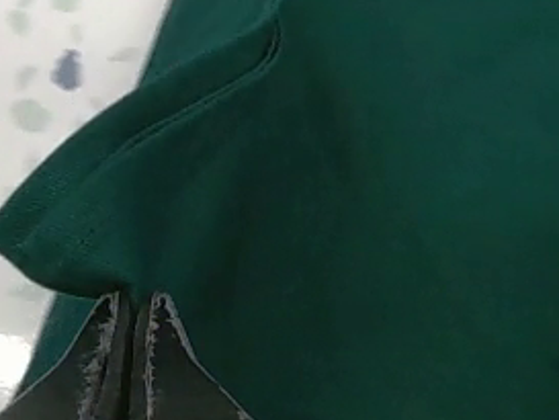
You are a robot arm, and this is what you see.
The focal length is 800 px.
the spot at (218,283) depth from viewpoint - 0.319 m
viewer distance to the spot at (50,91) - 0.360 m
the spot at (287,294) z distance from camera - 0.328 m
the spot at (211,3) camera range - 0.359 m
